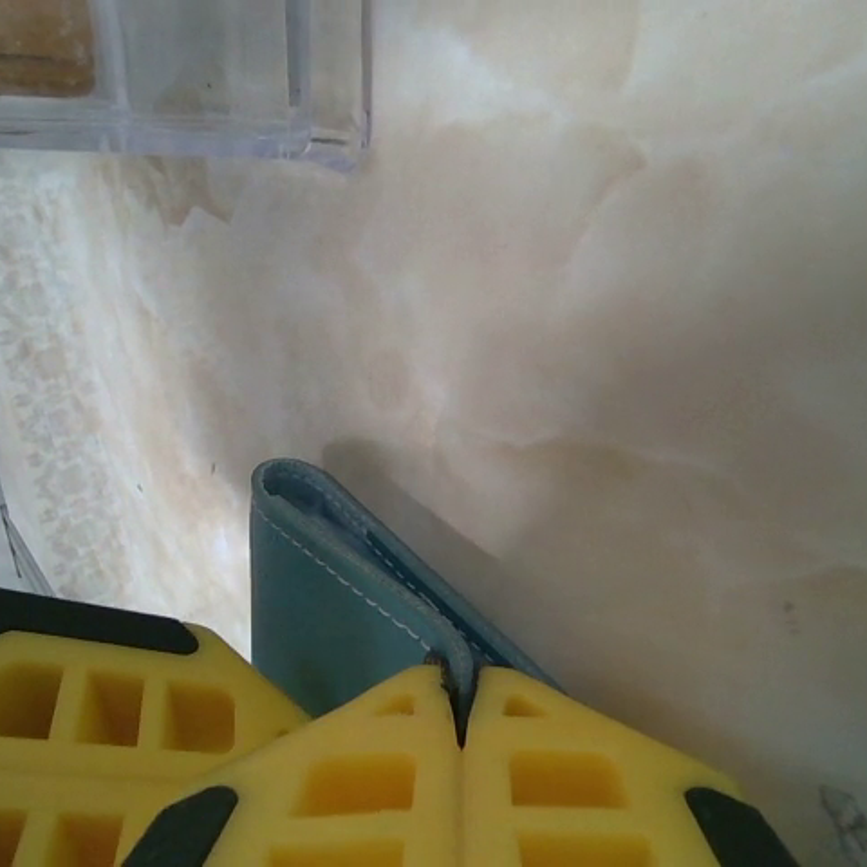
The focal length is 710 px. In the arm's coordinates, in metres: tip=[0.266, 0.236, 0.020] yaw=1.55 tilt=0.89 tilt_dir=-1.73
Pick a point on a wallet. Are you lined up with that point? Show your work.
Wallet: at (349, 609)
Spot straight below the gripper: (516, 680)
Gap right in the picture ≈ -0.024 m
Gap up in the picture ≈ 0.004 m
Picture right, in the arm's axes = (cos(yaw), sin(yaw)) = (cos(1.55), sin(1.55)) = (0.021, 1.000)
Picture up, in the arm's axes = (-sin(yaw), cos(yaw)) = (-1.000, 0.021)
Move = gap right × picture right + gap up × picture up = -0.024 × (0.021, 1.000) + 0.004 × (-1.000, 0.021) = (-0.005, -0.024) m
New position = tip + move = (0.266, 0.236) + (-0.005, -0.024) = (0.261, 0.212) m
Length of the move = √((-0.005)² + (-0.024)²) = 0.025 m
Lined up (within 0.02 m)? 0.025 ≥ 0.02, so no
